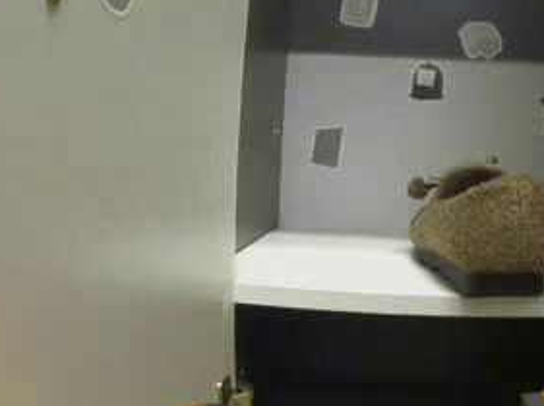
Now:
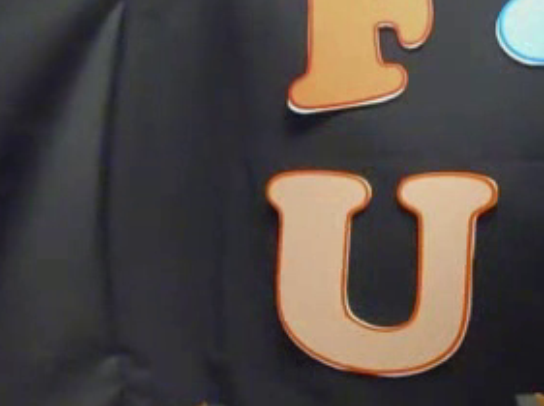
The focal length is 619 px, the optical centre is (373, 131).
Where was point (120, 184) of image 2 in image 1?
out of view
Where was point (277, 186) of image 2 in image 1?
hidden
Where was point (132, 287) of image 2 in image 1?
out of view
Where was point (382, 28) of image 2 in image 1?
out of view
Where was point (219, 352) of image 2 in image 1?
out of view
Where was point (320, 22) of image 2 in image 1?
out of view
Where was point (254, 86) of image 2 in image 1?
out of view
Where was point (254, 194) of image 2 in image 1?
out of view
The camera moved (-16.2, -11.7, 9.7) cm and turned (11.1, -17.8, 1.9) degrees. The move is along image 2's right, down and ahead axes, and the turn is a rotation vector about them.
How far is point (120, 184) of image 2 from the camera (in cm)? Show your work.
In image 1: out of view, so can't triangulate
Estimated depth ~ 91.7 cm
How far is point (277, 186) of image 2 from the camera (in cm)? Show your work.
In image 1: hidden, so can't triangulate
Estimated depth ~ 95.7 cm
